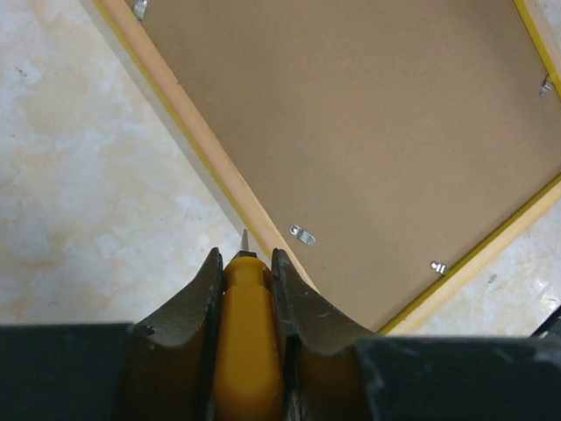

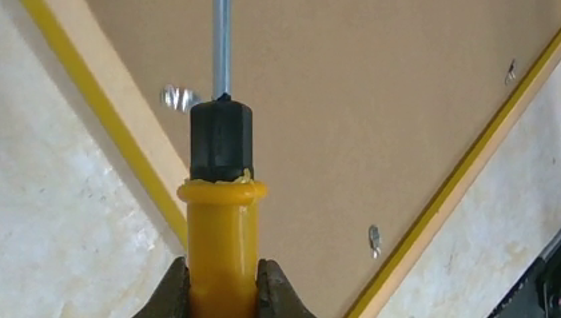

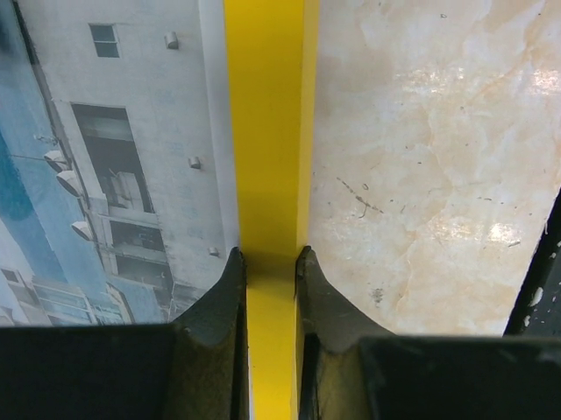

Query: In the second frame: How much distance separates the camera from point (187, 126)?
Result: Point (187, 126) sits 27.3 centimetres from the camera.
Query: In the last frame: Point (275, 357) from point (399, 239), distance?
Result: The direct distance between point (275, 357) and point (399, 239) works out to 9.9 centimetres.
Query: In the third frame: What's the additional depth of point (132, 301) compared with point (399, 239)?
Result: The depth gap between point (399, 239) and the farther point (132, 301) is 6.4 centimetres.
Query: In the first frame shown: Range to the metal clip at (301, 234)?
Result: The camera is separated from the metal clip at (301, 234) by 30.6 centimetres.
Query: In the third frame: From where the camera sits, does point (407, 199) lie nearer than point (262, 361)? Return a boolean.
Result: False
